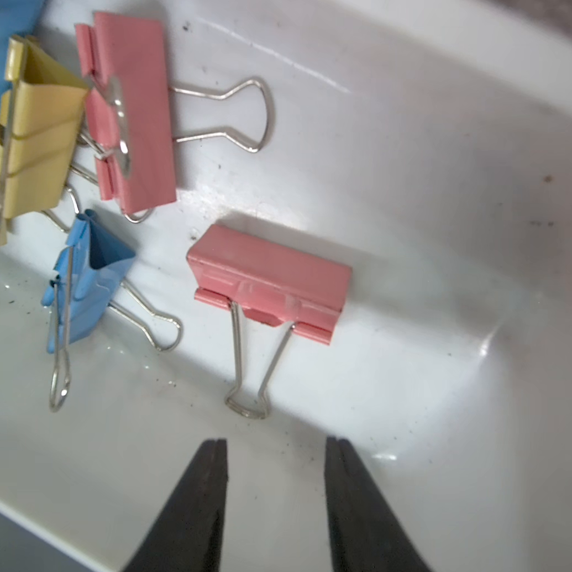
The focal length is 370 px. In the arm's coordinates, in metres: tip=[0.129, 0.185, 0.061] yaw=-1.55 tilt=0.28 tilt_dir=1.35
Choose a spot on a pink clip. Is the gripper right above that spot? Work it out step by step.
Pink clip: at (269, 275)
Where the gripper would land: (318, 336)
Gap right in the image ≈ -0.015 m
Gap up in the image ≈ 0.028 m
Image right, in the arm's axes = (cos(yaw), sin(yaw)) = (cos(-1.55), sin(-1.55)) = (0.021, -1.000)
Image up, in the arm's axes = (-sin(yaw), cos(yaw)) = (1.000, 0.021)
Move = gap right × image right + gap up × image up = -0.015 × (0.021, -1.000) + 0.028 × (1.000, 0.021) = (0.028, 0.016) m
Target = tip + move = (0.129, 0.185) + (0.028, 0.016) = (0.157, 0.201) m
Length of the move = √(0.028² + 0.016²) = 0.032 m
Lined up (within 0.02 m)? 0.032 ≥ 0.02, so no
